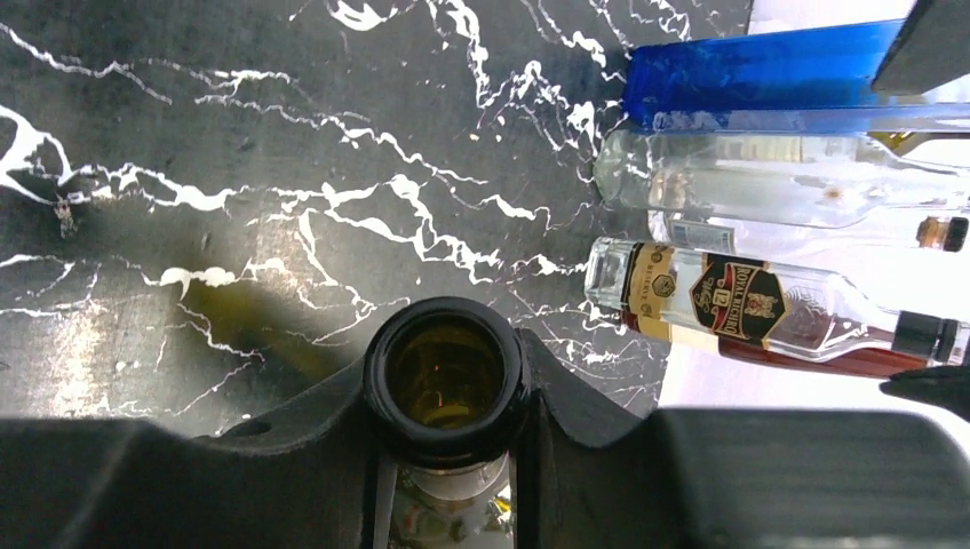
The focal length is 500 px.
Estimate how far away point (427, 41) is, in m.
0.274
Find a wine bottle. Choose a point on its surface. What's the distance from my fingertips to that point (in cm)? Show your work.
Where the fingertips would meet: at (459, 338), depth ≈ 14.9 cm
Wine bottle: at (786, 180), depth ≈ 39.2 cm
Forward = object depth - fingertip depth = 39.2 - 14.9 = 24.3 cm
Right of the fingertips ≈ 24.7 cm
Down from the fingertips ≈ -9.7 cm
Distance = sqrt(forward^2 + right^2 + down^2) = sqrt(24.3^2 + 24.7^2 + (-9.7)^2) = 36.0 cm
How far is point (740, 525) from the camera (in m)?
0.030
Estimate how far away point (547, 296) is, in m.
0.417
